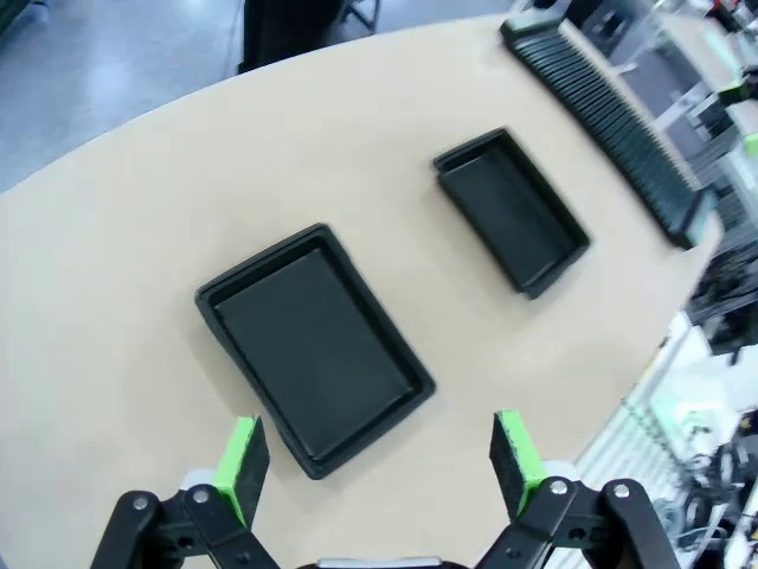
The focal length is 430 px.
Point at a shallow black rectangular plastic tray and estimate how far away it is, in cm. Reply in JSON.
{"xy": [335, 373], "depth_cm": 38.1}
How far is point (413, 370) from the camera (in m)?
0.381
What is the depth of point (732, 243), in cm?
138.6
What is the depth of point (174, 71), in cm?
143.6
